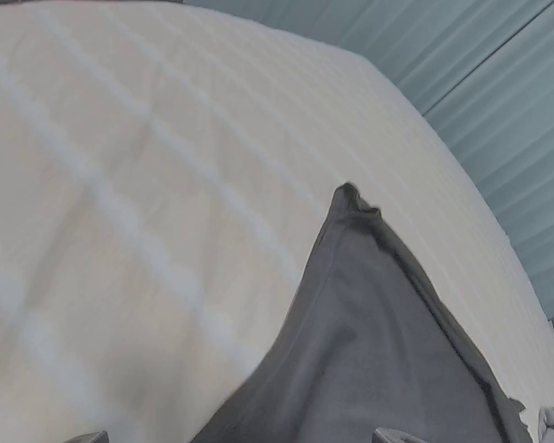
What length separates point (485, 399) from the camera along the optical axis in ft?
0.89

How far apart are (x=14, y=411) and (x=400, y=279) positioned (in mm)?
311

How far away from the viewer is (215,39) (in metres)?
0.39

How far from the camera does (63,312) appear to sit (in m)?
0.11

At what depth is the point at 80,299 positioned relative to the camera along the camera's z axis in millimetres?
114

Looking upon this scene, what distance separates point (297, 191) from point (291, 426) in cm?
19.0

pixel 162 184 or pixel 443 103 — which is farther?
pixel 443 103

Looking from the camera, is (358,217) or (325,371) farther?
(358,217)

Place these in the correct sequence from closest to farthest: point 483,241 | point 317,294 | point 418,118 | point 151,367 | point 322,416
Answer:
1. point 151,367
2. point 322,416
3. point 317,294
4. point 483,241
5. point 418,118

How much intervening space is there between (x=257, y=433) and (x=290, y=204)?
0.578 feet

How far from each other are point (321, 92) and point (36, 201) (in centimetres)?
45.3

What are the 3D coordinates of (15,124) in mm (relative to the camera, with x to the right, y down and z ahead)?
(-170, -78, 148)

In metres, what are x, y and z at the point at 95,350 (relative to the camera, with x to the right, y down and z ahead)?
(-0.084, 0.056, 0.105)

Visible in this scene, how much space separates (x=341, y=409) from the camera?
15.0 centimetres

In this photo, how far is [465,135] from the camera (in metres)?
1.24

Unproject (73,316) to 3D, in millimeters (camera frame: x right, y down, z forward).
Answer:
(-96, 40, 108)

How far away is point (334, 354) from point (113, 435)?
5.40 inches

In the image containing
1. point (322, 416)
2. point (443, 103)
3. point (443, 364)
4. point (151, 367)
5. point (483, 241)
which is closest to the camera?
point (151, 367)

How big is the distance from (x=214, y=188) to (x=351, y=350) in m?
0.15

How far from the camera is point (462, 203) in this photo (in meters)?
0.67

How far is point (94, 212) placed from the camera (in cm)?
14.5

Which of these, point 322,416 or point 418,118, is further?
point 418,118

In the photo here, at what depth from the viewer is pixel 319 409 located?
141 mm
